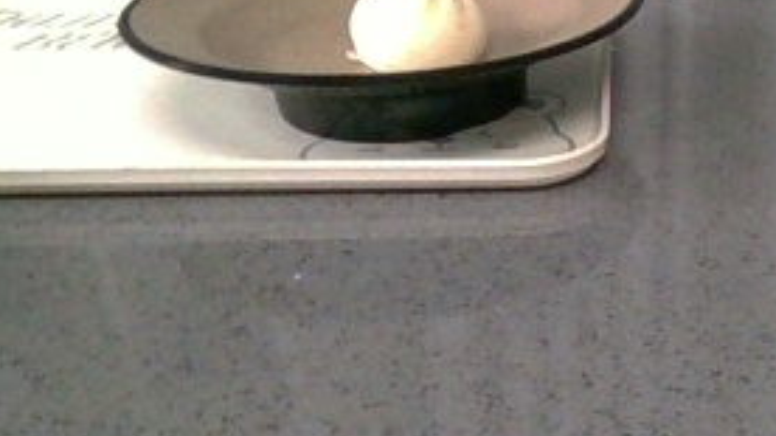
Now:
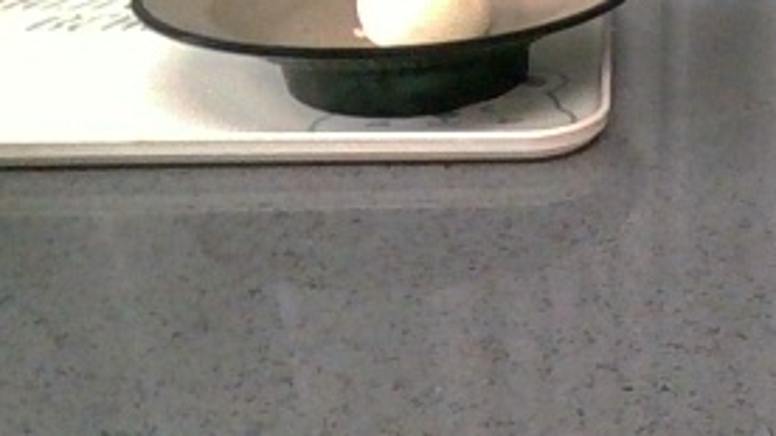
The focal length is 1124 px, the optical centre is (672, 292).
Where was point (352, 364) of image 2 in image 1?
[341, 409]
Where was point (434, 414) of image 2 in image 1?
out of view
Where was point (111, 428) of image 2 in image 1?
out of view
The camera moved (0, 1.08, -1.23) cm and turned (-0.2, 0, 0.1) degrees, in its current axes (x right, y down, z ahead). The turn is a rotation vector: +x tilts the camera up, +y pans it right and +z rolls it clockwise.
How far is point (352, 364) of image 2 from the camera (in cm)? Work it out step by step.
Same point in image 1: (341, 409)
Lens distortion: small
With the camera's turn undone = (341, 409) rotated by (0.2, 0, -0.1) degrees = (341, 406)
Shift in y = 406 − 364 = 42 px
Pixels from centre = 406 − 292 = 114 px
Depth = (focal length × move down − pixels from centre × move ahead) / shift = (1124 × 1.08 − 114 × (-1.23)) / 42 = (1213.92 − (-140.22)) / 42 = 1354.14 / 42 = 32.2 cm
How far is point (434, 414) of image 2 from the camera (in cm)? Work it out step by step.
Same point in image 1: out of view, so can't triangulate
Depth by eye ≈ 30.9 cm
